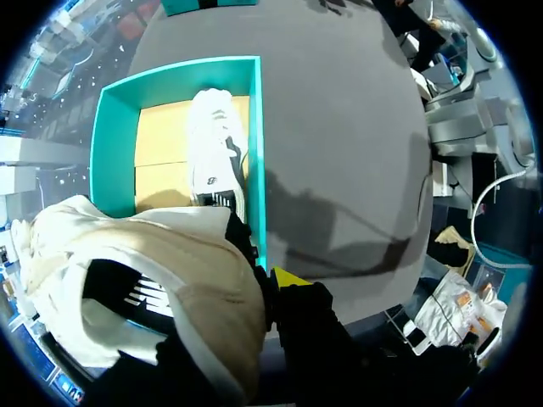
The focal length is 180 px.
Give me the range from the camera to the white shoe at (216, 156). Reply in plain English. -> Its depth is about 25.6 cm.
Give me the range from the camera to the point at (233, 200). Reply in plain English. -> Its depth is about 26.9 cm.
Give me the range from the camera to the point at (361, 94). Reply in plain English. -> Its depth is about 36.6 cm.
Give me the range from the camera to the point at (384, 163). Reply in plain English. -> Its depth is about 39.2 cm.
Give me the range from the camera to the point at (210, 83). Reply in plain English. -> Its depth is about 26.9 cm.
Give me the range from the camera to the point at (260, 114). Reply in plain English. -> Its depth is about 21.5 cm.
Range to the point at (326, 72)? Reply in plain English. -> 35.2 cm or so.
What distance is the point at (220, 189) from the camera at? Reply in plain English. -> About 24.6 cm from the camera.
